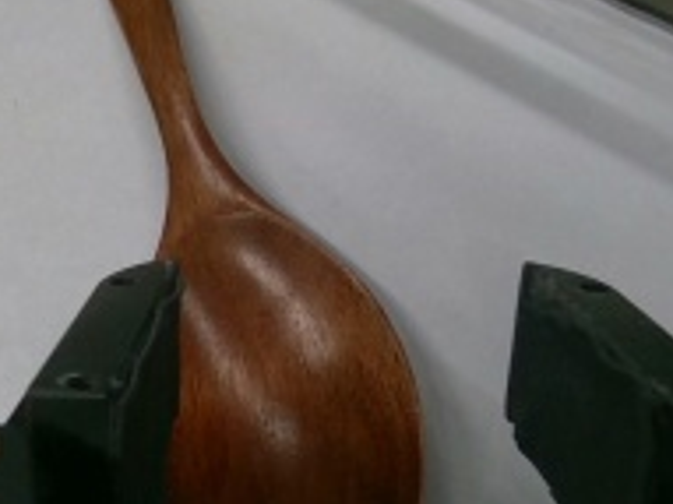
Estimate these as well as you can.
**Question:** In this photo, does the wooden spoon at column 273, row 368 lie less than 18 cm from the point the shot was taken from? True or false?
**Answer:** True.

**Question:** In the actual world, the wooden spoon at column 273, row 368 is how far from the spot at pixel column 590, row 368? (Unit: cm) Digits only.
**Answer:** 3.7

**Question:** Is the spot at pixel column 442, row 354 or the spot at pixel column 29, row 40 the nearer one?
**Answer:** spot at pixel column 442, row 354

**Question:** The spot at pixel column 184, row 357 and the spot at pixel column 657, row 114: distance? (Unit: cm) Digits only.
**Answer:** 9.6

**Question:** Give me the difference in range between the spot at pixel column 657, row 114 and the spot at pixel column 184, row 357, the first being farther. (Unit: cm) Digits only.
**Answer:** 4.3

